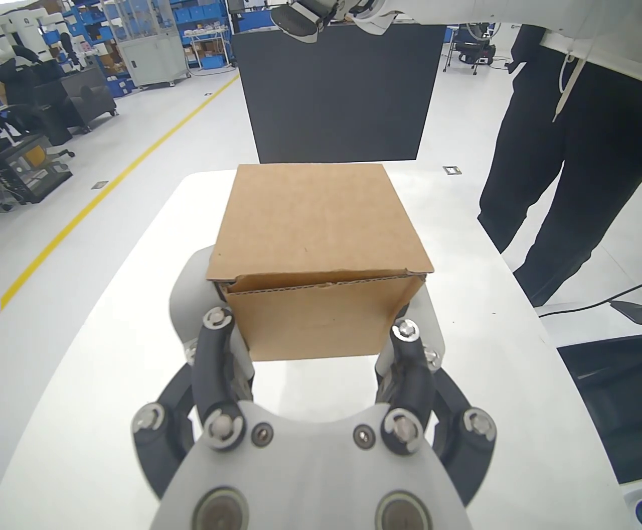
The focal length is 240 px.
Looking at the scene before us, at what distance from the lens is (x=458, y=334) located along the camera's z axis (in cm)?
27.2

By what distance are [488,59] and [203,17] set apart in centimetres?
611.2

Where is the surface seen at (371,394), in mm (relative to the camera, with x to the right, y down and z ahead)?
(60, 127, 240)

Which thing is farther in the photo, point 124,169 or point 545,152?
point 124,169

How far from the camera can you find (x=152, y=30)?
434.9cm

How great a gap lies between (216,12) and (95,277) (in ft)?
22.083

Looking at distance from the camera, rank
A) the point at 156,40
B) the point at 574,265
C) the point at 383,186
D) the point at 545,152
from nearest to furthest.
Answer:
the point at 383,186 < the point at 545,152 < the point at 574,265 < the point at 156,40

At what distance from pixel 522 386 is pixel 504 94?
4587 mm

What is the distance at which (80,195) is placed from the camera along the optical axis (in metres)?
2.004

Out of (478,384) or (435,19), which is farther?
(435,19)

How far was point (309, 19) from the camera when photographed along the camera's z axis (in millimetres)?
272

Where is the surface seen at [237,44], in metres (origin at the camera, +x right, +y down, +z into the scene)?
(-0.272, -0.805, 0.814)

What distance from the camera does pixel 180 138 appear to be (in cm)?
268.0

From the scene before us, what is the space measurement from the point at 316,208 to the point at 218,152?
2685 mm

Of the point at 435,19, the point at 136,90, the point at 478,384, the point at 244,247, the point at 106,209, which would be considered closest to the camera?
the point at 244,247

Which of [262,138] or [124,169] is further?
[124,169]

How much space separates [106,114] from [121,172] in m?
2.973

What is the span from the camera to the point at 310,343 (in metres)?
0.123

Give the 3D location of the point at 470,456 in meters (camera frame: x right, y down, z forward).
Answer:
(0.044, 0.052, 0.063)

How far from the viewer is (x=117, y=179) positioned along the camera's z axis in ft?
6.992

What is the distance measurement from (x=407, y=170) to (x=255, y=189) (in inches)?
19.49

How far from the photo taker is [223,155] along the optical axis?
2.301m

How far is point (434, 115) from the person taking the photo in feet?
8.651
